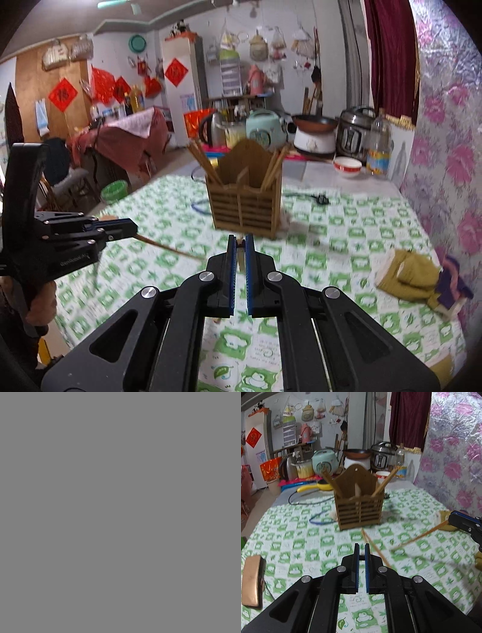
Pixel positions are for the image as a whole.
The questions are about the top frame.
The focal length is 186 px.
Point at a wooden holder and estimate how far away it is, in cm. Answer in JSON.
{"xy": [246, 199], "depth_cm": 36.3}
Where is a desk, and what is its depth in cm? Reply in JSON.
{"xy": [361, 229], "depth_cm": 36.7}
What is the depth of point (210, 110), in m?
1.999
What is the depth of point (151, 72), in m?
2.343
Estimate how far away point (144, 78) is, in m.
2.317
